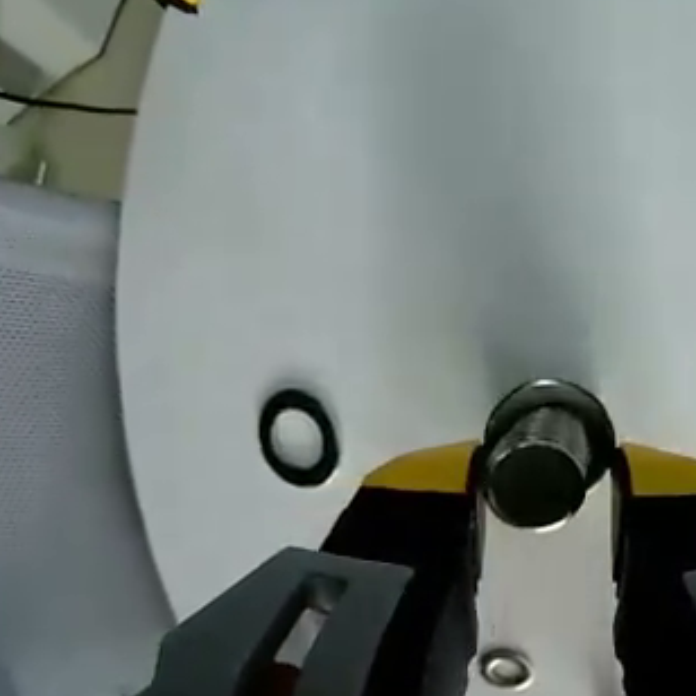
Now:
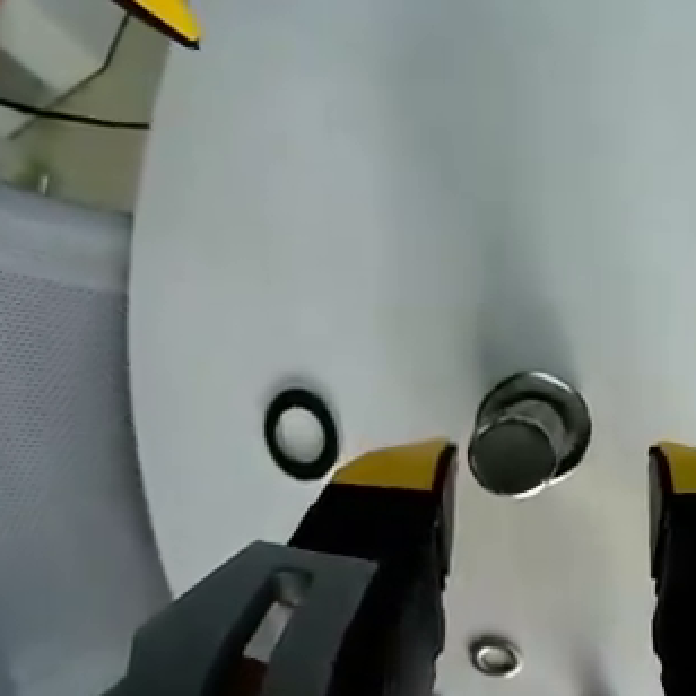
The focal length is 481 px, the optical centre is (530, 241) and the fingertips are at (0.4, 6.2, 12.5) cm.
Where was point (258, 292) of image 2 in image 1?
[251, 284]
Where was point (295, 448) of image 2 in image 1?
[292, 453]
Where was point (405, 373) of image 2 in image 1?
[408, 375]
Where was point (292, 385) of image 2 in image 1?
[287, 385]
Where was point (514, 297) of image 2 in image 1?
[523, 293]
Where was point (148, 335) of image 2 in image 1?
[135, 327]
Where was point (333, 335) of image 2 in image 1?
[330, 331]
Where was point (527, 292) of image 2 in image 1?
[538, 288]
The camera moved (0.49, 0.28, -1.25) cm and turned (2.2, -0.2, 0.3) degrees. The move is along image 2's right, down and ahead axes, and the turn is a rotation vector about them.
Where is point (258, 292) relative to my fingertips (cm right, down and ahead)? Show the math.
Match in image 1: (251, 284)
Lens distortion: noticeable, but triangulation still works here
Without the rotation = (251, 284) rotated by (-2.2, 0.2, -0.3) degrees = (252, 304)
Shift in y = 304 - 292 = 12 px
Pixels from centre = 304 - 241 = 63 px
Depth = (focal length × move down - pixels from centre × move ahead) / shift = (481 × 0.28 - 63 × (-1.25)) / 12 = (134.68 - (-78.75)) / 12 = 213.43 / 12 = 17.8 cm
Right of the camera ≈ -11.4 cm
Down from the camera ≈ 2.2 cm
From the fingertips = (right, down, depth) - fingertips = (-11.4, 2.2, 17.8) - (0.4, 6.2, 12.5) = (-11.8, -4.0, 5.3) cm
Between the fingers? no
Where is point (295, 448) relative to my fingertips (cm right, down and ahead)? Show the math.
Match in image 1: (292, 453)
Lens distortion: noticeable, but triangulation still works here
Without the rotation = (292, 453) rotated by (-2.2, 0.2, -0.3) degrees = (291, 476)
Shift in y = 476 - 448 = 28 px
Pixels from centre = 476 - 241 = 235 px
Depth = (focal length × move down - pixels from centre × move ahead) / shift = (481 × 0.28 - 235 × (-1.25)) / 28 = (134.68 - (-293.75)) / 28 = 428.43 / 28 = 15.3 cm
Right of the camera ≈ -8.9 cm
Down from the camera ≈ 7.8 cm
From the fingertips = (right, down, depth) - fingertips = (-8.9, 7.8, 15.3) - (0.4, 6.2, 12.5) = (-9.3, 1.6, 2.8) cm
Between the fingers? no
